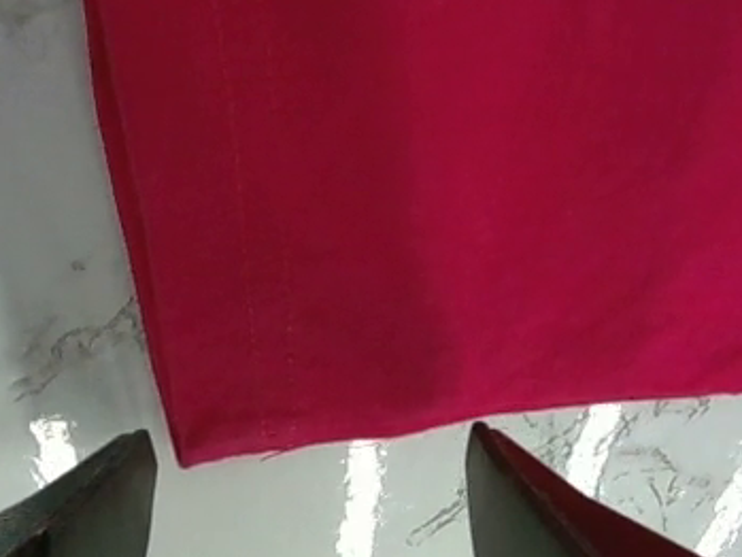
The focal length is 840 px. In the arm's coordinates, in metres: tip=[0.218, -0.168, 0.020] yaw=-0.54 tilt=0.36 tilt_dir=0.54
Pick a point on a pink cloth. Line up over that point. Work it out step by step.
Pink cloth: at (487, 122)
Going straight down, the gripper lands at: (295, 416)
Offset right in the image ≈ 0.031 m
Offset up in the image ≈ 0.056 m
Image right, in the arm's axes = (cos(yaw), sin(yaw)) = (cos(-0.54), sin(-0.54)) = (0.858, -0.514)
Image up, in the arm's axes = (-sin(yaw), cos(yaw)) = (0.514, 0.858)
Move = offset right * image right + offset up * image up = 0.031 * (0.858, -0.514) + 0.056 * (0.514, 0.858) = (0.055, 0.032) m
Target = tip + move = (0.218, -0.168) + (0.055, 0.032) = (0.273, -0.136) m
Length of the move = sqrt(0.055^2 + 0.032^2) = 0.064 m
Lined up to begin with (within 0.02 m)? 0.064 >= 0.02, so no
